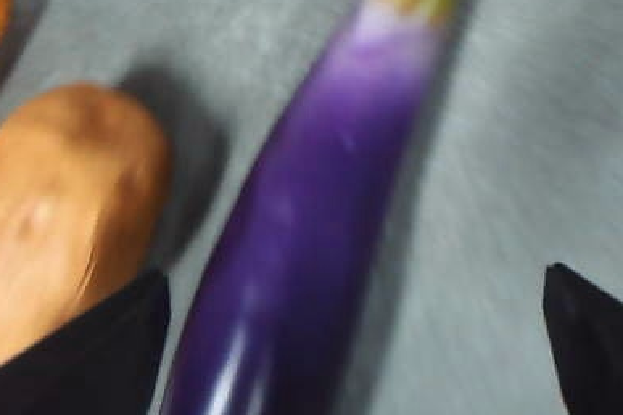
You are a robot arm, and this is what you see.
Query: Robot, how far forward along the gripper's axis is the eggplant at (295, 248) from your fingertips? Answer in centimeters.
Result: 6.6
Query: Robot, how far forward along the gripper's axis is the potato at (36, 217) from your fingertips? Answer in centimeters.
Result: 8.0
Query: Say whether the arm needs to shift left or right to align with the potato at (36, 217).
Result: left
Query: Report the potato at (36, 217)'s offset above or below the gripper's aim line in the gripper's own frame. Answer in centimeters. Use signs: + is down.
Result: 3.0
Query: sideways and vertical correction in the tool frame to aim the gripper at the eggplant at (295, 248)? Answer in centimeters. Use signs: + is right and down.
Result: [-1.7, 3.2]
